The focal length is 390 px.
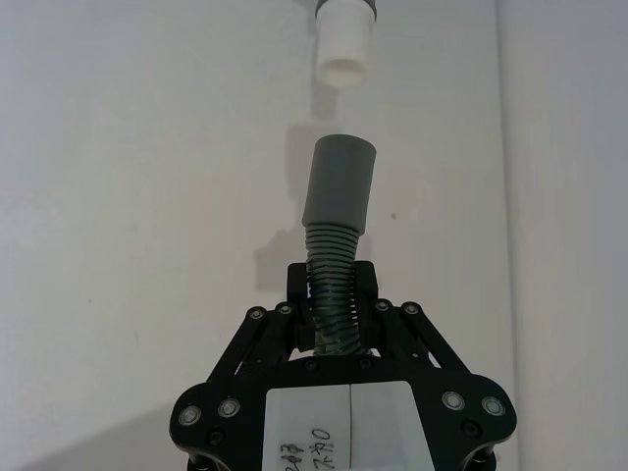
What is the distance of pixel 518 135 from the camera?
0.39 m

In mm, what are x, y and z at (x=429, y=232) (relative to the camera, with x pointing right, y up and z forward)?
(103, 3, 351)

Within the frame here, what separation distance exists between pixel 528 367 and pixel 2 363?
0.42 metres

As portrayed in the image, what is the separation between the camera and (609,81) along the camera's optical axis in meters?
0.36

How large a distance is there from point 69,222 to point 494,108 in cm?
39.4

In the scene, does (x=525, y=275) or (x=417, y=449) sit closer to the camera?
(x=417, y=449)

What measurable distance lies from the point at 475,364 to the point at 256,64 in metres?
0.33

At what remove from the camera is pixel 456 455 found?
0.09 metres

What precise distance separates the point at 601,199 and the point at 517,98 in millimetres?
130

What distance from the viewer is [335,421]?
0.10 metres

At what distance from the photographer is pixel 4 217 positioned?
0.25 metres

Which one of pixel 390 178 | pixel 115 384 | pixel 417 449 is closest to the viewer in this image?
pixel 417 449

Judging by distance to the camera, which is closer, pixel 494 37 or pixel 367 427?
pixel 367 427

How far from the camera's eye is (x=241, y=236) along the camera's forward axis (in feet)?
0.98

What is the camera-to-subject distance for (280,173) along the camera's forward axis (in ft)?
1.03

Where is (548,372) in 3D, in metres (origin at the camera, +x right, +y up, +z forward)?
(0.225, -0.133, 0.370)

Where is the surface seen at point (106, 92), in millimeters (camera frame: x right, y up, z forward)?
(-156, 106, 284)

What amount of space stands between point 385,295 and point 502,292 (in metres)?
0.12

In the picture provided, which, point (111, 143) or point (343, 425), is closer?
point (343, 425)

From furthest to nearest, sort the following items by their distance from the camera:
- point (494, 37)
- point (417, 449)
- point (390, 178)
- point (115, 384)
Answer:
1. point (494, 37)
2. point (390, 178)
3. point (115, 384)
4. point (417, 449)

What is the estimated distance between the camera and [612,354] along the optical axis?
0.35 m

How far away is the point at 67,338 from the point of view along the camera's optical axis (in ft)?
0.83

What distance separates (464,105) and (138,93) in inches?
11.69
